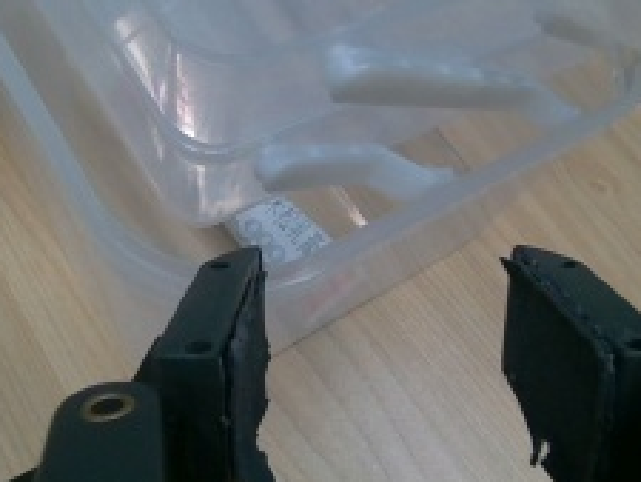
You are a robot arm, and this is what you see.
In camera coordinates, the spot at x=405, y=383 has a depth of 9.3 inches.
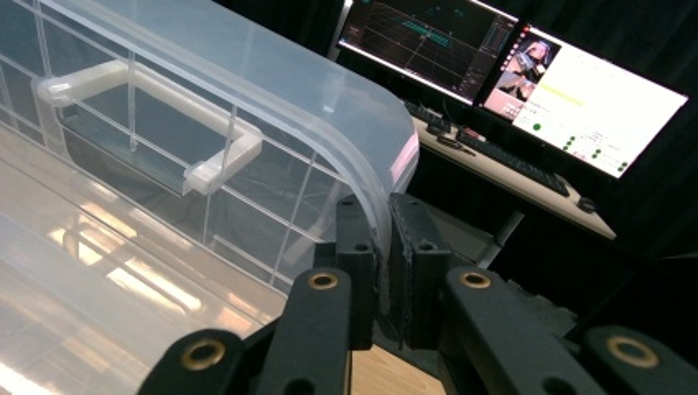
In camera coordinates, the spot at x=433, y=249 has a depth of 3.0 inches.
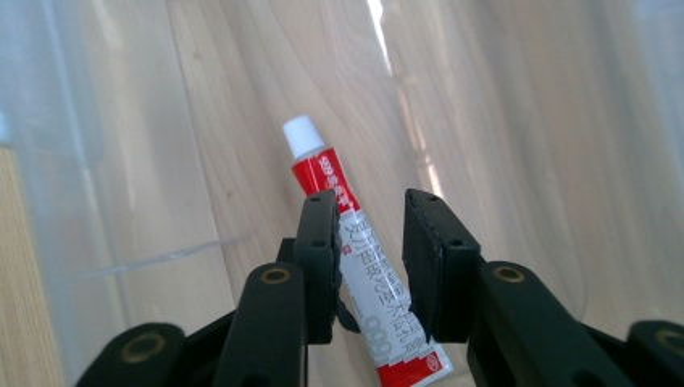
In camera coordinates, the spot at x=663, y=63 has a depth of 7.6 inches.
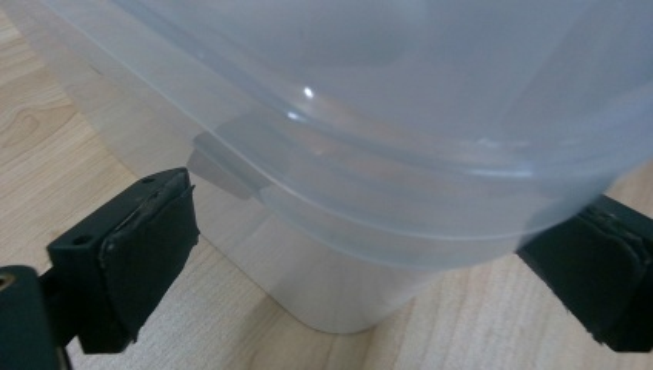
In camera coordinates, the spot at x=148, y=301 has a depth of 2.7 inches.
